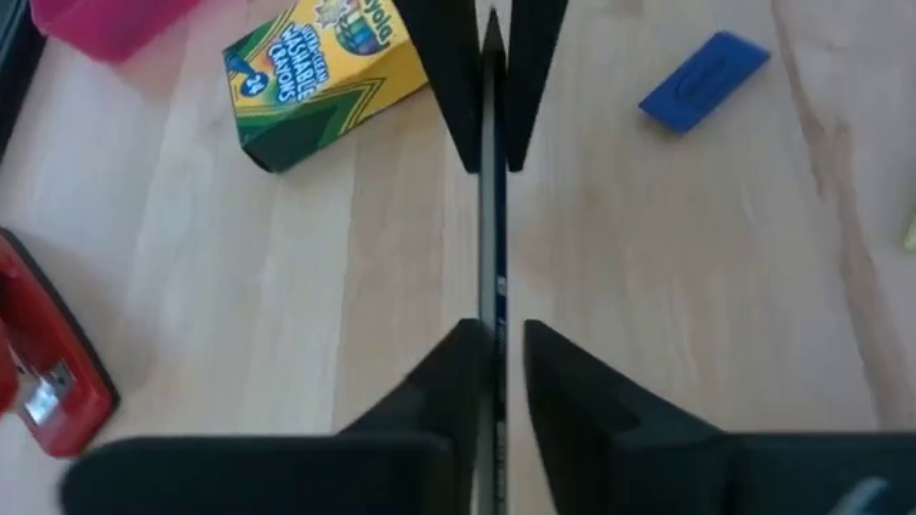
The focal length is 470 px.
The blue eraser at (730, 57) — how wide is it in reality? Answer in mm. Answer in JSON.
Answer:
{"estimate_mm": 20}
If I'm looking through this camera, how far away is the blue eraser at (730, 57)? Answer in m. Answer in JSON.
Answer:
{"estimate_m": 0.175}
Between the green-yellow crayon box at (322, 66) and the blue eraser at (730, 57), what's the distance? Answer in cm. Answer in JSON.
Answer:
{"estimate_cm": 17.2}
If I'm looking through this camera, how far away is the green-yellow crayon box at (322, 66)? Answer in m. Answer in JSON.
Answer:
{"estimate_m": 0.214}
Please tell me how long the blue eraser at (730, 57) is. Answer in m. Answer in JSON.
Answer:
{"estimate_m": 0.046}
